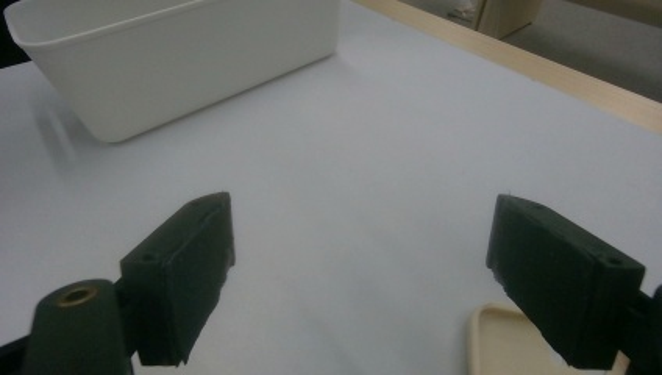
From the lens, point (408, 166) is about 272 millimeters away.
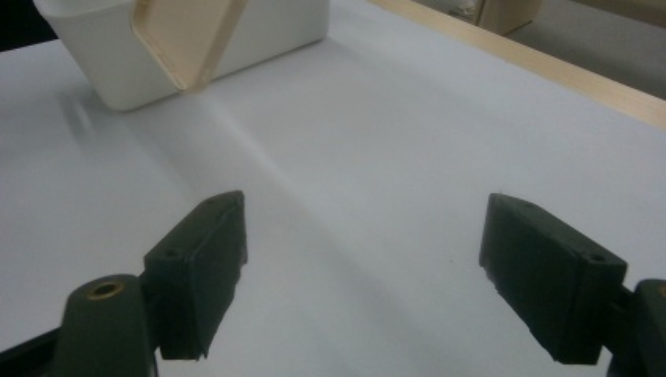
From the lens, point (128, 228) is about 243 millimeters away.
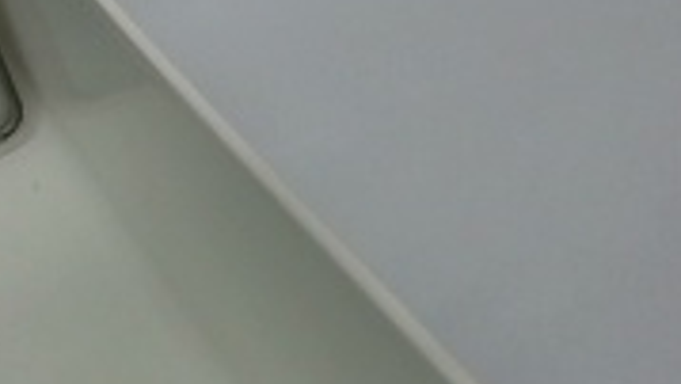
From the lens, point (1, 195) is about 248 millimeters away.
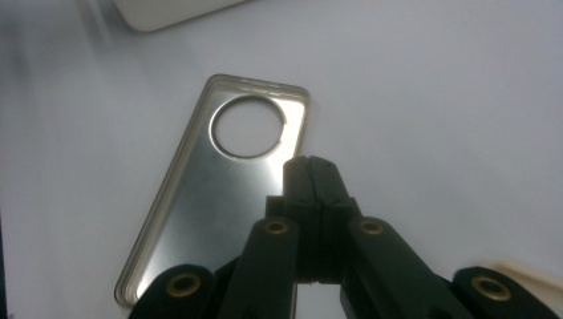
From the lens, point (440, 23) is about 269 millimeters away.
